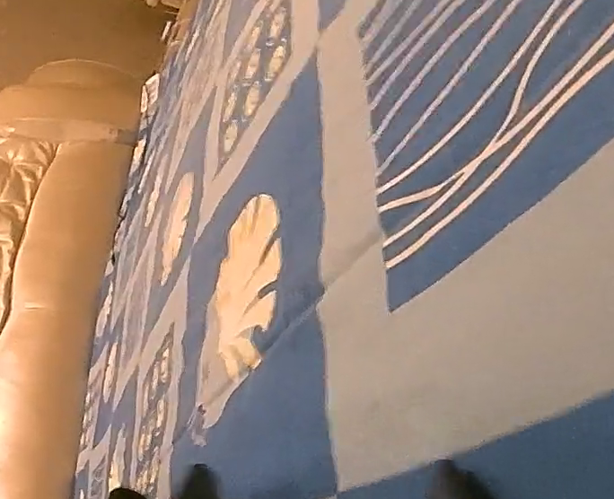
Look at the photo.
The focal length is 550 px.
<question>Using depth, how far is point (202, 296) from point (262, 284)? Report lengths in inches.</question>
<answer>5.0 in</answer>
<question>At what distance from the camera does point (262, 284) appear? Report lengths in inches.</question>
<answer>10.7 in</answer>
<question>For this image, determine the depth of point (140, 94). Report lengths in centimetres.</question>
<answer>174.8 cm</answer>
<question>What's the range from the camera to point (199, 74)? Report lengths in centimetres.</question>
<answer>80.0 cm</answer>
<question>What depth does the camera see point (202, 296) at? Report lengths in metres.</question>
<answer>0.387 m</answer>
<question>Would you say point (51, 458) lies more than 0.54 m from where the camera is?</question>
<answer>yes</answer>
